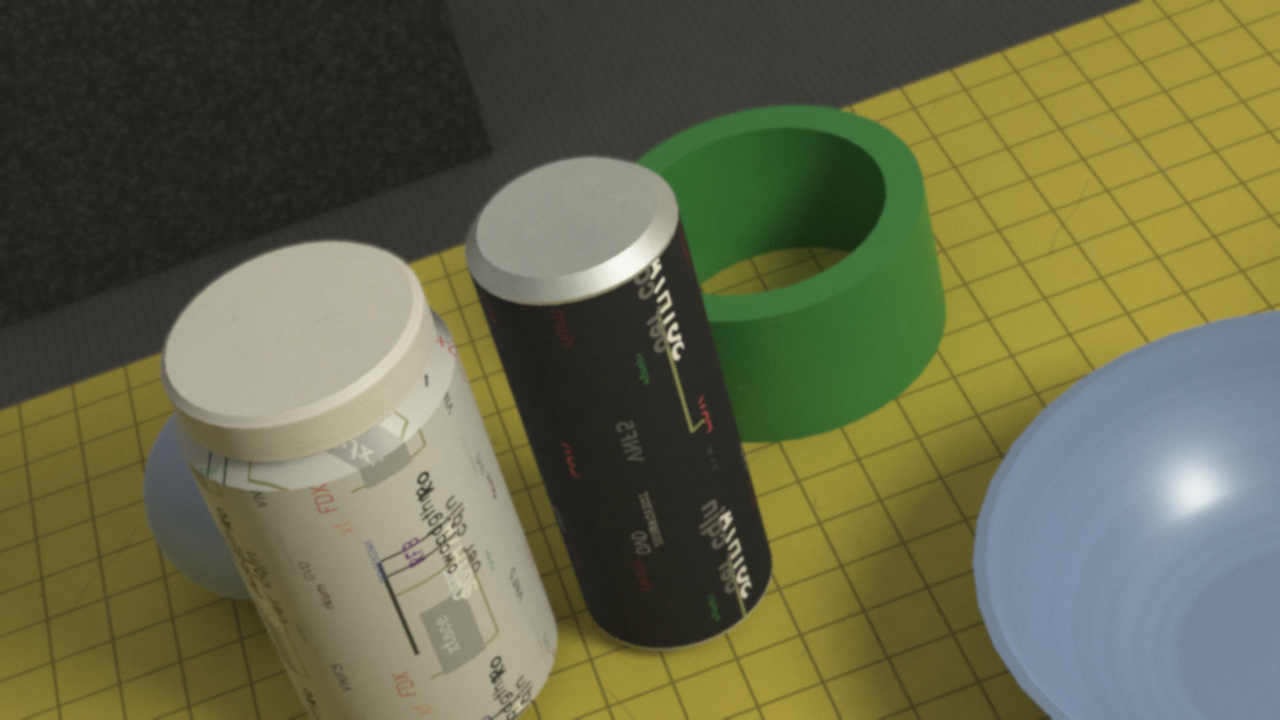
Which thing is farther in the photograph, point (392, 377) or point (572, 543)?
point (572, 543)

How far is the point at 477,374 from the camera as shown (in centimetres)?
76.5

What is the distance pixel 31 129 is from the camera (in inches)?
75.34

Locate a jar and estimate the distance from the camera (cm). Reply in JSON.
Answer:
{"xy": [358, 488], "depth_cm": 58.0}

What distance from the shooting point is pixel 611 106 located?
2063 mm

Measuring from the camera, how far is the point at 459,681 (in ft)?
2.064

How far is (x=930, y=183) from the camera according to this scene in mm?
785

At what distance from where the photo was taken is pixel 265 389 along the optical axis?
575 millimetres

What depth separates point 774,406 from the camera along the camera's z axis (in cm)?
70.3

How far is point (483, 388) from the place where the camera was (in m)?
0.759

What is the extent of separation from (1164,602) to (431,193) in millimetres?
1444

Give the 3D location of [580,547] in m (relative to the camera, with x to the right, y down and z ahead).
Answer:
(-0.016, 0.049, 0.641)

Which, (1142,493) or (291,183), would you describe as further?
(291,183)

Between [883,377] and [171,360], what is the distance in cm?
21.7

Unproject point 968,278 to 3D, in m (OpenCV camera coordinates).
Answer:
(0.100, -0.025, 0.747)

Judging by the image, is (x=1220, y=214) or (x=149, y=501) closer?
(x=149, y=501)

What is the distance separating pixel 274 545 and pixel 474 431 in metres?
0.057

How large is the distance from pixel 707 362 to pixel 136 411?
0.251 m
